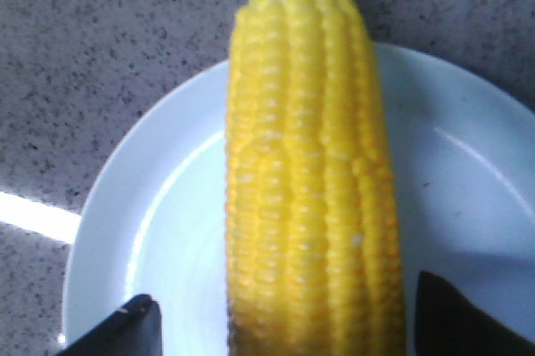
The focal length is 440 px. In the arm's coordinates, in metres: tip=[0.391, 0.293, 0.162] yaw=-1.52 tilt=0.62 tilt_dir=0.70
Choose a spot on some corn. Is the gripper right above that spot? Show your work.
Corn: at (316, 306)
Going straight down, the gripper lands at: (293, 323)
Gap right in the picture ≈ 0.012 m
Gap up in the picture ≈ 0.006 m
Picture right, in the arm's axes = (cos(yaw), sin(yaw)) = (cos(-1.52), sin(-1.52)) = (0.051, -0.999)
Picture up, in the arm's axes = (-sin(yaw), cos(yaw)) = (0.999, 0.051)
Move = gap right * picture right + gap up * picture up = 0.012 * (0.051, -0.999) + 0.006 * (0.999, 0.051) = (0.007, -0.012) m
Goal = tip + move = (0.391, 0.293) + (0.007, -0.012) = (0.398, 0.281) m
Distance to move = sqrt(0.007^2 + (-0.012)^2) = 0.014 m
Lined up (within 0.02 m)? 0.014 < 0.02, so yes
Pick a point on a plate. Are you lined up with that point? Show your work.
Plate: at (482, 168)
Going straight down, the gripper lands at: (293, 323)
Gap right in the picture ≈ 0.048 m
Gap up in the picture ≈ 0.042 m
Picture right, in the arm's axes = (cos(yaw), sin(yaw)) = (cos(-1.52), sin(-1.52)) = (0.051, -0.999)
Picture up, in the arm's axes = (-sin(yaw), cos(yaw)) = (0.999, 0.051)
Move = gap right * picture right + gap up * picture up = 0.048 * (0.051, -0.999) + 0.042 * (0.999, 0.051) = (0.044, -0.046) m
Goal = tip + move = (0.391, 0.293) + (0.044, -0.046) = (0.435, 0.247) m
Distance to move = sqrt(0.044^2 + (-0.046)^2) = 0.064 m
Lined up (within 0.02 m)? 0.064 >= 0.02, so no
